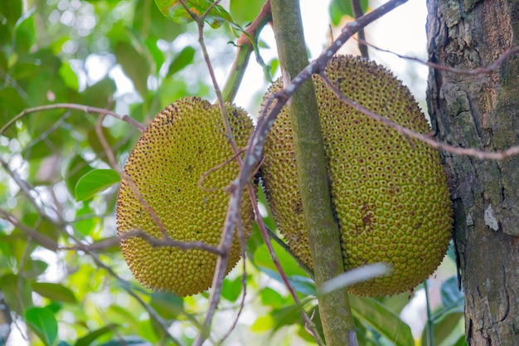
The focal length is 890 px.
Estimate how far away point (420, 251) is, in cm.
141.9
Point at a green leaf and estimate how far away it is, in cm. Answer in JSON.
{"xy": [54, 291], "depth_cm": 186.9}
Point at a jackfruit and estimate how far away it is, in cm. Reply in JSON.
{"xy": [367, 178], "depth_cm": 142.4}
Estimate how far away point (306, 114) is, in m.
1.356
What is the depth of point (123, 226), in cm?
153.2
